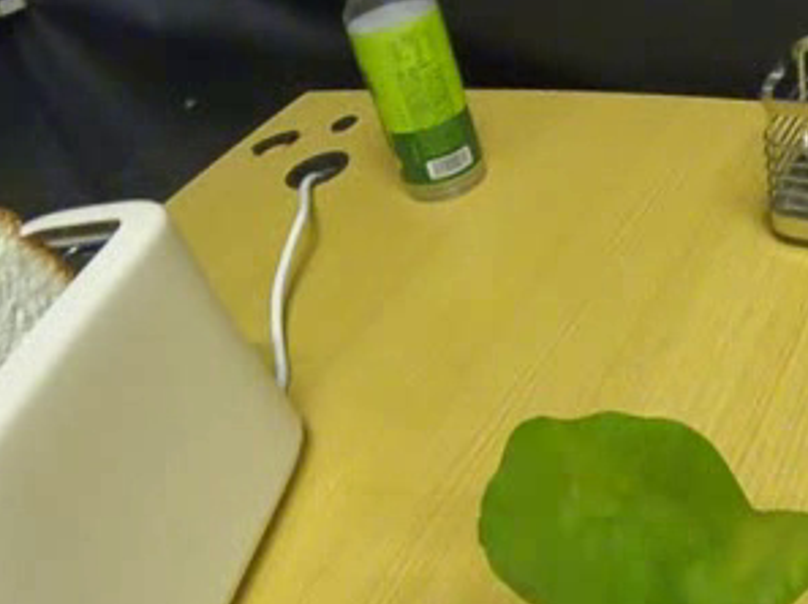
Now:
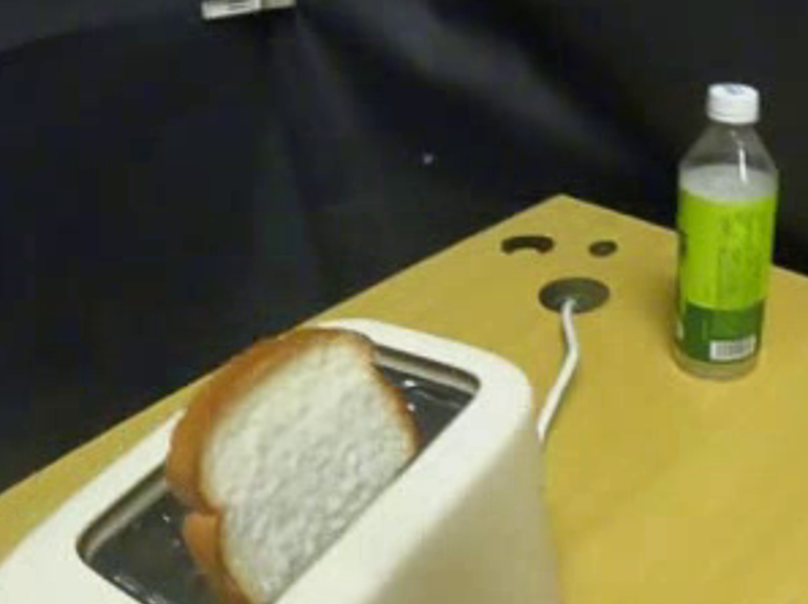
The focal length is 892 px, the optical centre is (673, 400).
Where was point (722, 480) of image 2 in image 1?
[456, 282]
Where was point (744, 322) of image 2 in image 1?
[451, 136]
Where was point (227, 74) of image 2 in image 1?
out of view
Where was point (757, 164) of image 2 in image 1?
out of view
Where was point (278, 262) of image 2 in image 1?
hidden
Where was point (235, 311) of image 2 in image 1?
hidden
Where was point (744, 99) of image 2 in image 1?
out of view
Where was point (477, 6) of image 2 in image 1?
out of view
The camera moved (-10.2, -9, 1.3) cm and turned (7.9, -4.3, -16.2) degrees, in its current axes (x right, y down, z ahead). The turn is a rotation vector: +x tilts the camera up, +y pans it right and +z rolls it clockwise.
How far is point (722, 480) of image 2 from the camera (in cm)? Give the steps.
Same point in image 1: (456, 282)
Lens distortion: too large to triangulate
Estimated depth ≈ 52.2 cm
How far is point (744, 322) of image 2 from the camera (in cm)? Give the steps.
Same point in image 1: (451, 136)
Lens distortion: too large to triangulate
Estimated depth ≈ 58.8 cm
